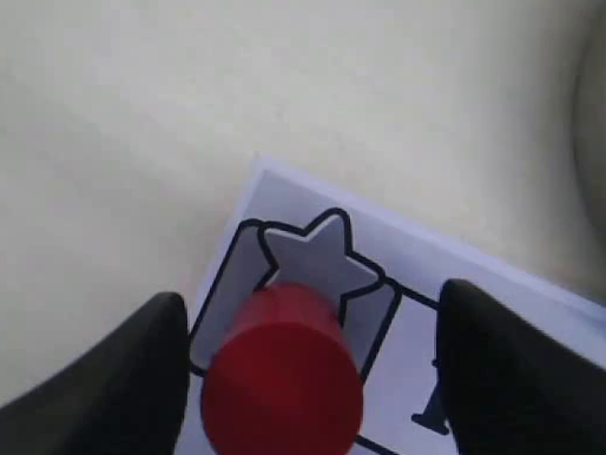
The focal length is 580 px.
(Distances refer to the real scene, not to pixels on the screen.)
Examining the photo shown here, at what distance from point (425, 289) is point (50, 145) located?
0.396 feet

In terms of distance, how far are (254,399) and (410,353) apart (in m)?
0.070

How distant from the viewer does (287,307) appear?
14.1cm

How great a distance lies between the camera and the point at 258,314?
13.5cm

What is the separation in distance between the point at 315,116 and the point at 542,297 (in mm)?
87

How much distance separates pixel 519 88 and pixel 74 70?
0.438 ft

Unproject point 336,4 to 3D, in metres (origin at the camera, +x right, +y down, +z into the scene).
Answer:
(0.010, -0.067, 0.172)

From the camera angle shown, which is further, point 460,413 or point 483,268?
point 483,268

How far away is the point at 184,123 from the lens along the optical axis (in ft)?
0.568

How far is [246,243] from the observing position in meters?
0.176

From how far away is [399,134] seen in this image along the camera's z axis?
17.5 cm

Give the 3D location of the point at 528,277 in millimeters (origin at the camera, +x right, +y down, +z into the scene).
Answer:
(68, 15, 178)

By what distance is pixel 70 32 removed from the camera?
17.1 cm

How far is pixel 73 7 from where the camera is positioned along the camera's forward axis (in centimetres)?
17.0

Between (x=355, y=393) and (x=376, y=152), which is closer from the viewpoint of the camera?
(x=355, y=393)

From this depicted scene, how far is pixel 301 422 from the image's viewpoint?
0.124 meters

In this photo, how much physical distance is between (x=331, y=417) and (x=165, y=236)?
0.258 feet

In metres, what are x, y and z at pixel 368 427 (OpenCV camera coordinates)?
(0.020, 0.060, 0.180)

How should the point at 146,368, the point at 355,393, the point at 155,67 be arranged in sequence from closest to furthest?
1. the point at 146,368
2. the point at 355,393
3. the point at 155,67

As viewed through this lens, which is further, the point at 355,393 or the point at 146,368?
the point at 355,393

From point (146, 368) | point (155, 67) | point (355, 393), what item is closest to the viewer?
point (146, 368)

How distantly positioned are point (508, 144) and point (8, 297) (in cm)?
15.7

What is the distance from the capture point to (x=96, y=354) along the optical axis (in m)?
0.090
